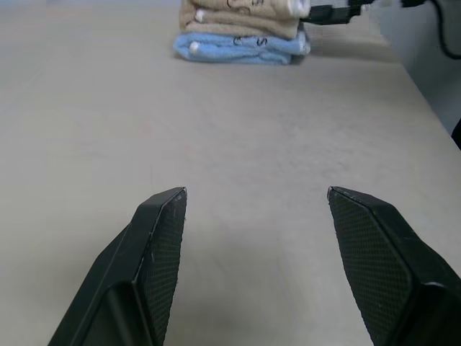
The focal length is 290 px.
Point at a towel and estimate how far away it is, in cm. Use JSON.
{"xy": [194, 46], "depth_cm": 36.0}
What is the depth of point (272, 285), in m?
0.136
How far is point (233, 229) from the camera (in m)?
0.161
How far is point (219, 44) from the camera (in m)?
0.361
